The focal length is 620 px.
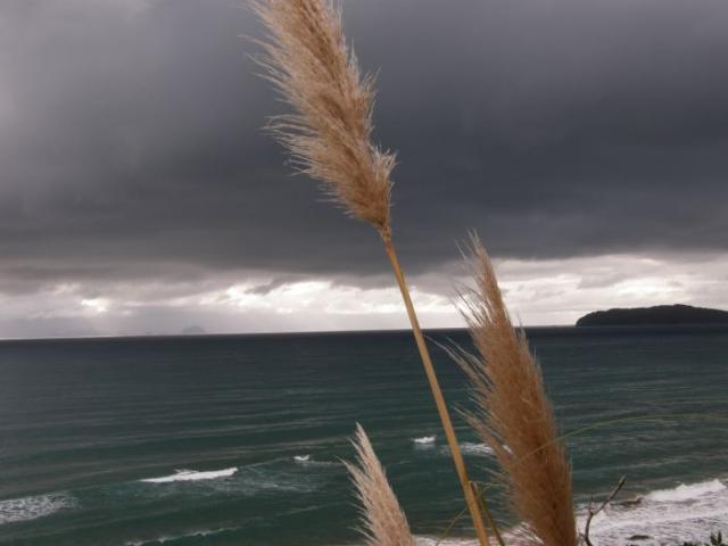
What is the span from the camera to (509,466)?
1439mm

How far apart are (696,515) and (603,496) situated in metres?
4.27

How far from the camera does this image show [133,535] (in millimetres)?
22172

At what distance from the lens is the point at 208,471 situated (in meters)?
31.8

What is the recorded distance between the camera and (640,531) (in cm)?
2030

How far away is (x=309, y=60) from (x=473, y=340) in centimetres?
73

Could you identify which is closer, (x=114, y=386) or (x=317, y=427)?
(x=317, y=427)

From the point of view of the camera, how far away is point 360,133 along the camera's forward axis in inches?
55.2

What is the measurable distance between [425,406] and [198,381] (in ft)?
127

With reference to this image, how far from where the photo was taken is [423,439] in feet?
126

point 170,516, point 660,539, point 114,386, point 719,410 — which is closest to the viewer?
point 660,539

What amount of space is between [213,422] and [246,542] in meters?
27.6

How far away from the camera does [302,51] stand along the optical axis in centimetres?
137

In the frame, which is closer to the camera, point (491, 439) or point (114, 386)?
point (491, 439)

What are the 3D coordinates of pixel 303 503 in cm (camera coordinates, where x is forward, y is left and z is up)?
(2558, 251, -949)

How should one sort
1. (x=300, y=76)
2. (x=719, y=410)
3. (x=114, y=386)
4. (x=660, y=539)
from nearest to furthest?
(x=300, y=76) → (x=660, y=539) → (x=719, y=410) → (x=114, y=386)

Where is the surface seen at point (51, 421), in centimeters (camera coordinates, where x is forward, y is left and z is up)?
(4928, 2478, -1178)

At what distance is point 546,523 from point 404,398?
187 ft

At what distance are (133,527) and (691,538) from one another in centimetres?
1914

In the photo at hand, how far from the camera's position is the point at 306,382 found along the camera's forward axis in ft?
246

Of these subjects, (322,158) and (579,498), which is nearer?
(322,158)

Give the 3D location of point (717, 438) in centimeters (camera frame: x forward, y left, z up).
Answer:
(3694, -2101, -984)

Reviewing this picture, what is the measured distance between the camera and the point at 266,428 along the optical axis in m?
44.1
